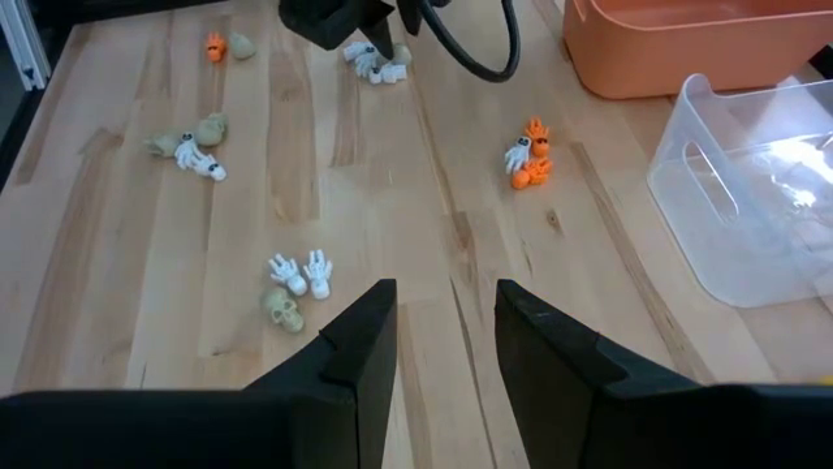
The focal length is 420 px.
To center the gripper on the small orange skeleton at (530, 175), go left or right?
right

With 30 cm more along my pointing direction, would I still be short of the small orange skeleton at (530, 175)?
no

